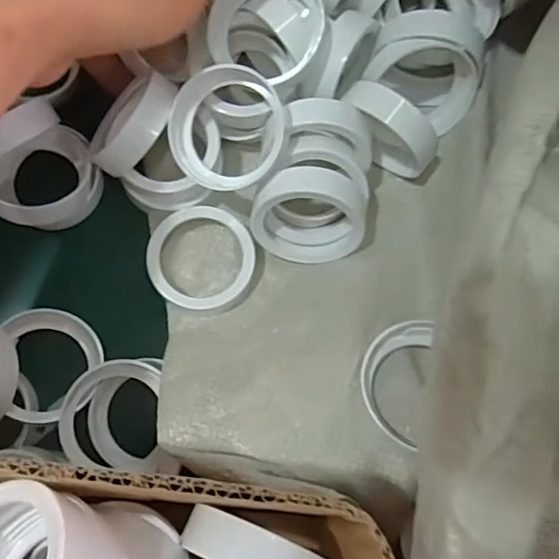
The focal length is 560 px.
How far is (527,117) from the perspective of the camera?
0.203 meters

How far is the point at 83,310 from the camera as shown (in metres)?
0.283

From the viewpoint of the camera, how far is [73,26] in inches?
7.42

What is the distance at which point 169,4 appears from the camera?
0.696 ft

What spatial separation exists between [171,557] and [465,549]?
0.088 m

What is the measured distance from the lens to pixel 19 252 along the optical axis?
0.934ft

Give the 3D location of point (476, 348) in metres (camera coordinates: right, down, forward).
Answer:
(0.058, 0.020, 0.168)

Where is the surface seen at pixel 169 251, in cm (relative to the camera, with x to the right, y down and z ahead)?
(-5.7, -1.4, 28.5)

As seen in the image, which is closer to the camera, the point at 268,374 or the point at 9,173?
the point at 268,374

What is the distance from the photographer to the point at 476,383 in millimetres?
163

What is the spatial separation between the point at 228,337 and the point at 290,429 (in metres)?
0.061

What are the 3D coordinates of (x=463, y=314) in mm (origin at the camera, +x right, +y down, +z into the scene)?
(56, 11, 176)

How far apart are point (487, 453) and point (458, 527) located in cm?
2.1

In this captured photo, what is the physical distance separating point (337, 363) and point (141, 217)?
133 mm

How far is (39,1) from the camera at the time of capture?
0.173 metres

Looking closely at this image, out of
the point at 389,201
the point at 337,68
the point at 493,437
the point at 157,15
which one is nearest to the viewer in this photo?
the point at 493,437

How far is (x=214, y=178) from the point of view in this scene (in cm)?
25.7

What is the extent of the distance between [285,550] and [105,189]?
206 millimetres

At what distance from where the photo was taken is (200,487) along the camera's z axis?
0.626 feet

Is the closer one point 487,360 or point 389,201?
point 487,360

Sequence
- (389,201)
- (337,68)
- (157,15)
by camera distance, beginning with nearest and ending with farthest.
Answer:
(157,15) → (337,68) → (389,201)

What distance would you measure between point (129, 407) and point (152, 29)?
172 mm

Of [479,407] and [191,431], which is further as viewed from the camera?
[191,431]
